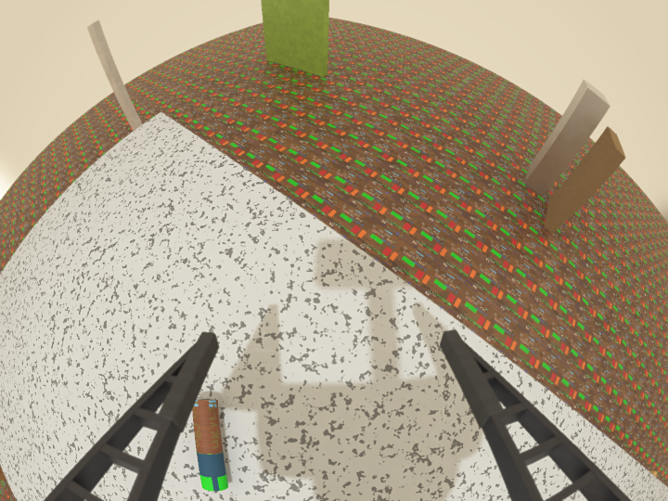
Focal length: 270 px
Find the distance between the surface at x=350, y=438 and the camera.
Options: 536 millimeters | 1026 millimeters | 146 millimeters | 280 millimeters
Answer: 146 millimeters
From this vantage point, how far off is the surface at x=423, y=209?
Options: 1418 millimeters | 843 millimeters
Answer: 1418 millimeters
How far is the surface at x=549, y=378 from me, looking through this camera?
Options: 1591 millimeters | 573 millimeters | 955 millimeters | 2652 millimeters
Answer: 955 millimeters
